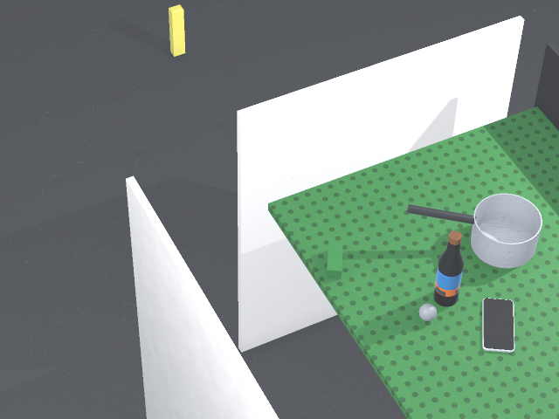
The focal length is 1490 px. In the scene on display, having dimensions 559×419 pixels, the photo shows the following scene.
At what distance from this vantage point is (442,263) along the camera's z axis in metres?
3.54

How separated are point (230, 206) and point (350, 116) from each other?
103.5 cm

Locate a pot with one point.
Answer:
(498, 228)

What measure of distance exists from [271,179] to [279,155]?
85mm

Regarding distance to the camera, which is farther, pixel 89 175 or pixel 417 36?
pixel 417 36

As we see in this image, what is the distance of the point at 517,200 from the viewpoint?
12.369ft

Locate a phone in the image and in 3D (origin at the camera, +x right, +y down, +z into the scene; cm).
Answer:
(498, 325), at (52.8, 27.9, 359.4)

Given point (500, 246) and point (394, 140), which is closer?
point (500, 246)

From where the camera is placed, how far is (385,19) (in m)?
5.59

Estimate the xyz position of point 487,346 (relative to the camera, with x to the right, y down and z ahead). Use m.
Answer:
(0.496, 0.328, 3.550)

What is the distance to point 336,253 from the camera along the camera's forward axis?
3707 mm

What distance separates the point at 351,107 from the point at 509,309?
0.72 meters

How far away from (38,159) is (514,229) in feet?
6.29

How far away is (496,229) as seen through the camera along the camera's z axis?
380.7 centimetres

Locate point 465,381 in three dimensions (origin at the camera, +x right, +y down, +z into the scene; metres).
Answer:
(0.435, 0.404, 3.491)

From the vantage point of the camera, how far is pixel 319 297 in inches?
178.55

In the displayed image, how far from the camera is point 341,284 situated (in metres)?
3.68

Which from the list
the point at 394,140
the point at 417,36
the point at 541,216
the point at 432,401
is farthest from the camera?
the point at 417,36

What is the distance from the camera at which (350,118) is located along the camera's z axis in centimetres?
401.0
